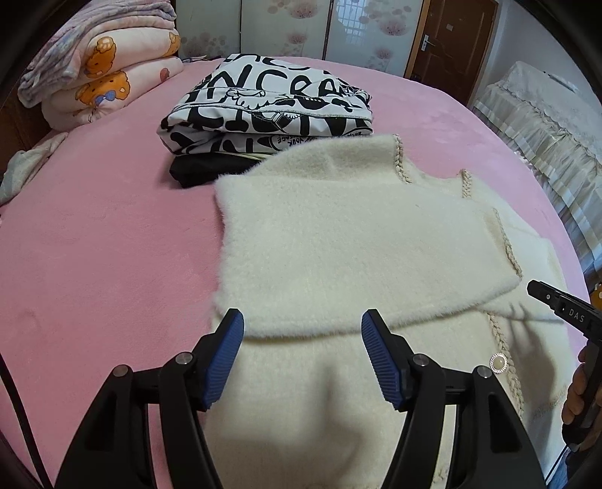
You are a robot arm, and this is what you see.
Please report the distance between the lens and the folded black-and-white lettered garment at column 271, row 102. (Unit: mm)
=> The folded black-and-white lettered garment at column 271, row 102 sits about 242 mm away.
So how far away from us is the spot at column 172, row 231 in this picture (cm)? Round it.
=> Somewhere near 23 cm.
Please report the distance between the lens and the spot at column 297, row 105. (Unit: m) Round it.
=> About 0.24 m from the camera.
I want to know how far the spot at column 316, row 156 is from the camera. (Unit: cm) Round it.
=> It's roughly 26 cm from the lens.
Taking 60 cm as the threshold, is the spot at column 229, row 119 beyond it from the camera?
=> Nope
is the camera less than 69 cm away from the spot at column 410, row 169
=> Yep
